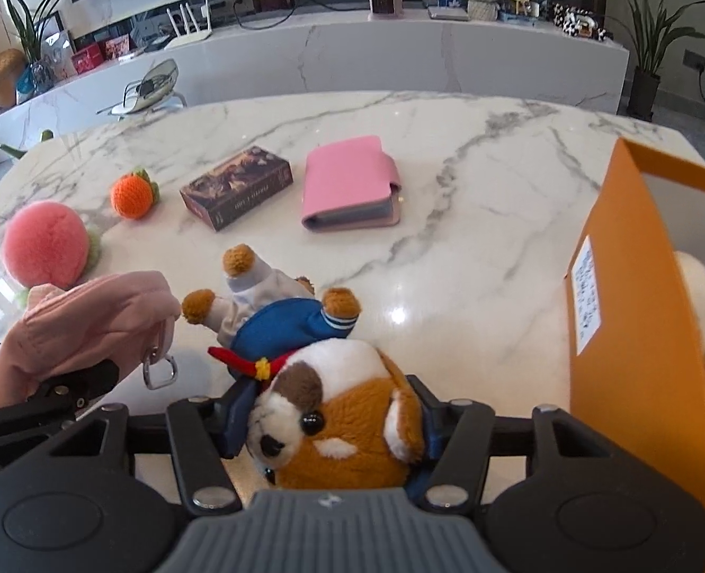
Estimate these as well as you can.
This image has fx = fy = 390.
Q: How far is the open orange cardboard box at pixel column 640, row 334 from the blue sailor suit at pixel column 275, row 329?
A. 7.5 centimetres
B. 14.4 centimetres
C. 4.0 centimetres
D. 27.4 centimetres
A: B
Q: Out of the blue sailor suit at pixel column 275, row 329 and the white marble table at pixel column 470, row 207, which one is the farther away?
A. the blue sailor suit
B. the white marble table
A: B
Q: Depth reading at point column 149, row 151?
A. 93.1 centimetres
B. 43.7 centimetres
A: B
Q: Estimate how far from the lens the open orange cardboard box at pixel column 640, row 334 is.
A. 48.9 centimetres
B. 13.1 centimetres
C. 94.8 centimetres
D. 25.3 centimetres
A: B
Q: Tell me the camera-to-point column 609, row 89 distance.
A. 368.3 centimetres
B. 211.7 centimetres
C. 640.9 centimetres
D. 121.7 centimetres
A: D
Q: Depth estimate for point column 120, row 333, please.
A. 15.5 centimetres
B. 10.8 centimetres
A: A
